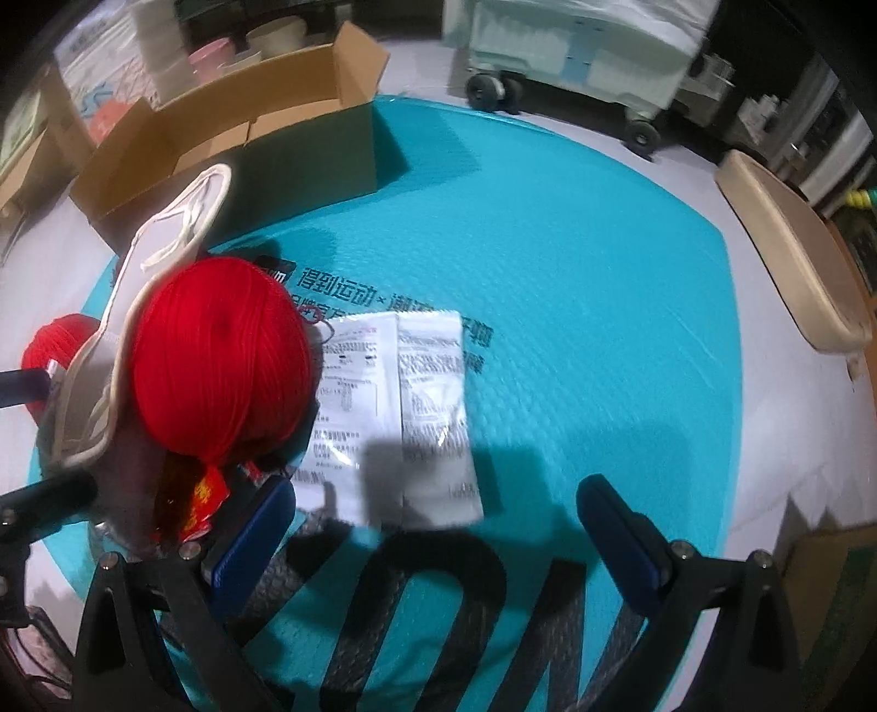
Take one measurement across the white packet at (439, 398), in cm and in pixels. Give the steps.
True span ~ 13.3 cm
Endpoints: (439, 311), (441, 527)
Span in the image = sqrt((441 - 439)**2 + (527 - 311)**2) = 216 px
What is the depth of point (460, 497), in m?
0.180
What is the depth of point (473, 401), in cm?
20.4
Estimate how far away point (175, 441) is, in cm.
12.1
